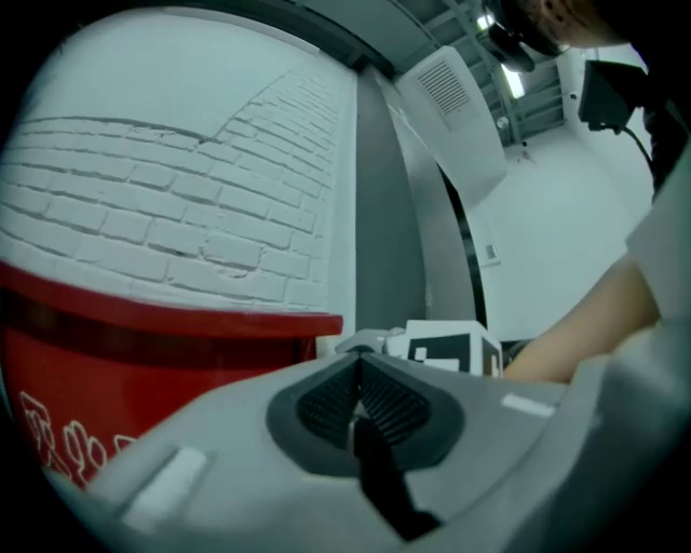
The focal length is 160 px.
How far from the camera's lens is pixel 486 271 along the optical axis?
202.7cm

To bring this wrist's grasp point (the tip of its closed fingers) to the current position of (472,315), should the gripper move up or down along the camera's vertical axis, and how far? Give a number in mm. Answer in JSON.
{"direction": "down", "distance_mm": 77}

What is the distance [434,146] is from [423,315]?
8.178 ft

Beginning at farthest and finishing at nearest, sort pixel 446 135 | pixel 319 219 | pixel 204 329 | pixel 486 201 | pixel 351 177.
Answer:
1. pixel 486 201
2. pixel 446 135
3. pixel 351 177
4. pixel 319 219
5. pixel 204 329

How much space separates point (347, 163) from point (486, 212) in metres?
2.761

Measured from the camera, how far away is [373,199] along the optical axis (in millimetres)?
437

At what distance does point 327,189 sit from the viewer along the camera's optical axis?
1.599 ft

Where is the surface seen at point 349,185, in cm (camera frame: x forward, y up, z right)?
(52.1, 31.0, -0.9)

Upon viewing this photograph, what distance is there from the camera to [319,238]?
17.02 inches

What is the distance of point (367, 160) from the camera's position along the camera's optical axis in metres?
0.504

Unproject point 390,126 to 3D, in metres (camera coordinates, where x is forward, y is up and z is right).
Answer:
(0.438, 0.510, 0.132)

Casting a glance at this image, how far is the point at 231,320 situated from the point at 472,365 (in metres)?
0.146

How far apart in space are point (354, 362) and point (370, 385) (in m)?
0.018

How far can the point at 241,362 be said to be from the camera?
9.1 cm

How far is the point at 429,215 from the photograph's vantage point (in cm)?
35.8

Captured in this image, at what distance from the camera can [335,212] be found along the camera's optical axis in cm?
47.9

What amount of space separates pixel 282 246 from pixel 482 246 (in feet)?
9.308

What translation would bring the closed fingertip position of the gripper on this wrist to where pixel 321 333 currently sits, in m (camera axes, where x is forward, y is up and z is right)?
(0.009, 0.008, -0.031)

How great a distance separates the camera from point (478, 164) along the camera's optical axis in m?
1.767

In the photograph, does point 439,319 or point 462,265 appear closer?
point 439,319

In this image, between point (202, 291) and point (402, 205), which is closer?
point (202, 291)

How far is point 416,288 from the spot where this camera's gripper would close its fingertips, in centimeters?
20.6

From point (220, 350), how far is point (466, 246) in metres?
2.796

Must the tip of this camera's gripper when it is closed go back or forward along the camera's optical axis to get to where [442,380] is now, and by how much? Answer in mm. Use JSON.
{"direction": "back", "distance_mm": 47}

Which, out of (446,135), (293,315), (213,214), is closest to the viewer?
(293,315)

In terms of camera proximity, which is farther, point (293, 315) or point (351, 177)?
point (351, 177)

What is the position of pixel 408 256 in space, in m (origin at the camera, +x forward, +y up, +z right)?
(0.310, 0.036, 0.112)
